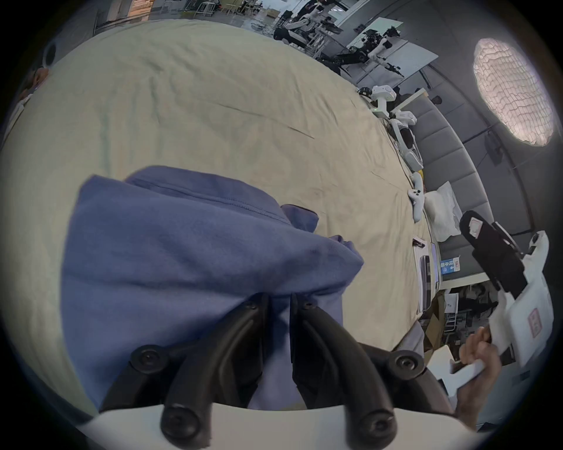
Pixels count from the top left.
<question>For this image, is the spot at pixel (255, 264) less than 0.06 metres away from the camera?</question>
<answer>no</answer>
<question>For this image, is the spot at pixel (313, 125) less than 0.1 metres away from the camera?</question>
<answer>no</answer>
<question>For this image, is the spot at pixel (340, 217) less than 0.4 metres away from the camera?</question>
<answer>yes</answer>
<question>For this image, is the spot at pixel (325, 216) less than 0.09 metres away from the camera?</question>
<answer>no</answer>
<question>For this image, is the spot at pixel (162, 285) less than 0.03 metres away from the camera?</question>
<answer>no</answer>
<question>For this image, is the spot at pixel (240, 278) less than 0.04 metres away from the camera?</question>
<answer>no</answer>
